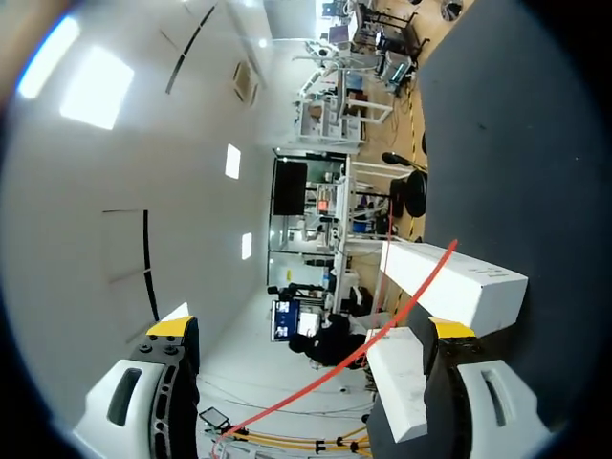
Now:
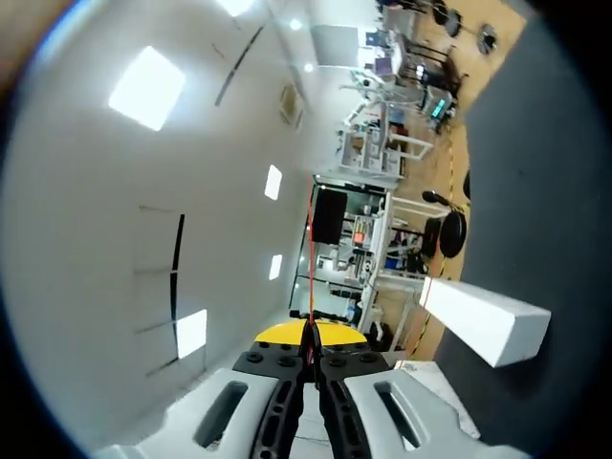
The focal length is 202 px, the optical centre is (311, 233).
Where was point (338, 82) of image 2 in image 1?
[293, 54]
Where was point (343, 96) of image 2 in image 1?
[298, 66]
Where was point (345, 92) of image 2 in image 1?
[300, 62]
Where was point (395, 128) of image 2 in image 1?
[353, 94]
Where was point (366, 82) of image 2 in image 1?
[323, 52]
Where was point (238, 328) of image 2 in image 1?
[220, 314]
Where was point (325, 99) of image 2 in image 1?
[280, 72]
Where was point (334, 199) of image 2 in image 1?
[294, 170]
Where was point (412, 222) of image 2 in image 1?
[377, 184]
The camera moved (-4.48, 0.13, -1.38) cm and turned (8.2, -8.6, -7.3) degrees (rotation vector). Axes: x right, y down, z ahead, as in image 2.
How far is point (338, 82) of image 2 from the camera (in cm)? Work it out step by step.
In image 1: (293, 54)
Lens distortion: too large to triangulate
Depth by eye ≈ 439.9 cm
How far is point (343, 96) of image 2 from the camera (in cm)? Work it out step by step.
In image 1: (298, 66)
Lens distortion: too large to triangulate
Depth by eye ≈ 442.7 cm
